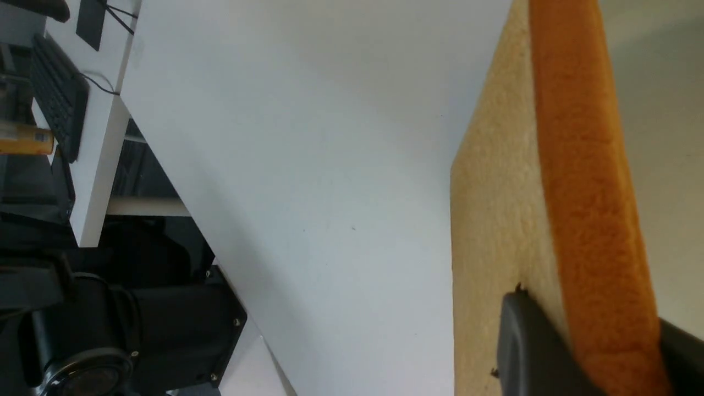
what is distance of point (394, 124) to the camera 32 centimeters
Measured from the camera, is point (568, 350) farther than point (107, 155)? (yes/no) no
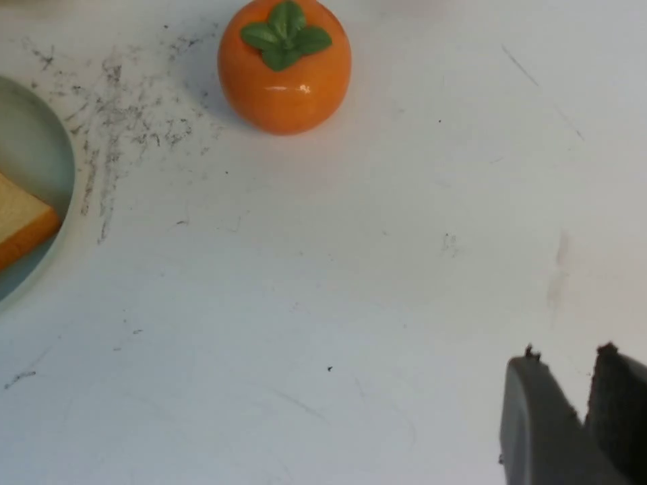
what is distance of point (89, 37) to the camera 45 centimeters
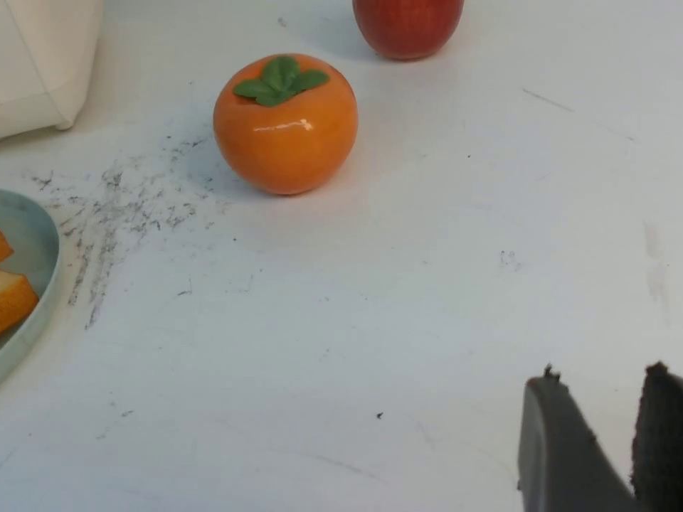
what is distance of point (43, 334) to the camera 33 centimeters
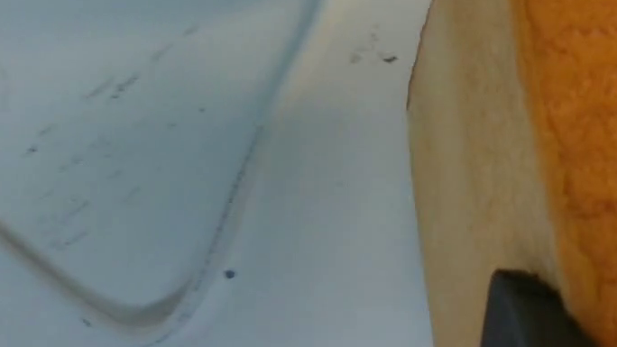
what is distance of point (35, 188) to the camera 32 centimeters
